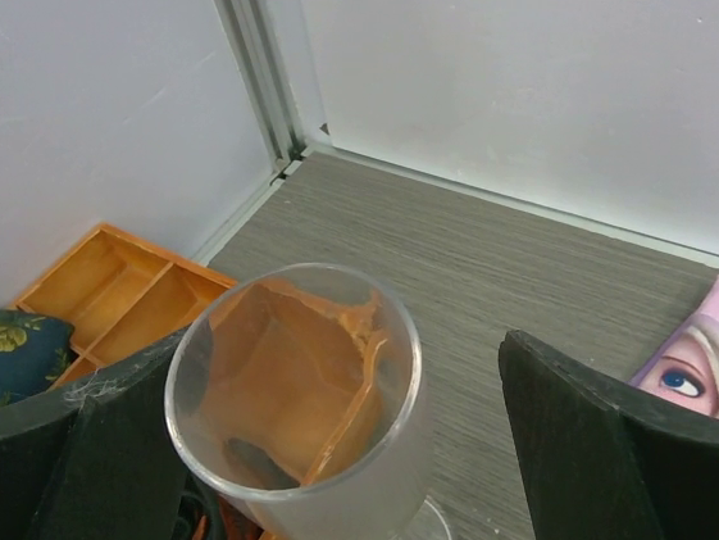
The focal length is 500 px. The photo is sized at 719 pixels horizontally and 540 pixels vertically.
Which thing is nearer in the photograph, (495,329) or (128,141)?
(495,329)

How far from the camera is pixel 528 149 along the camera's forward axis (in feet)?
1.273

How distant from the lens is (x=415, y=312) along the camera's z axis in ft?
1.165

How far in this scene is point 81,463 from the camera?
0.079 meters

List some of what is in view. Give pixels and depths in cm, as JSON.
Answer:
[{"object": "table", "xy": [504, 266], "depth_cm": 36.9}]

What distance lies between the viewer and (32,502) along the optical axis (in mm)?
67

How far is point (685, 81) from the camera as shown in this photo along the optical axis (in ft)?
0.969

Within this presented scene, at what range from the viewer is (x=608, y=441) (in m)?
0.085

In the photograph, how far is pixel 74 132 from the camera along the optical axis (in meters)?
0.354

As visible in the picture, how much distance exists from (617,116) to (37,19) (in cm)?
37.4

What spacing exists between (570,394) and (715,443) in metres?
0.035

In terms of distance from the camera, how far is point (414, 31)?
1.210 ft

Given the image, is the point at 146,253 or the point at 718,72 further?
the point at 146,253

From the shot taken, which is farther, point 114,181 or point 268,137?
point 268,137

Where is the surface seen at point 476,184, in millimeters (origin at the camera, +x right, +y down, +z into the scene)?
(102, -75, 441)

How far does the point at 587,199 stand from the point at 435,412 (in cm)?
21.2

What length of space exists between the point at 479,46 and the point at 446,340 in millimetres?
204

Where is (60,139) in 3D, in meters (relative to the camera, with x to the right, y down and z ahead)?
(-0.207, -0.090, 0.348)
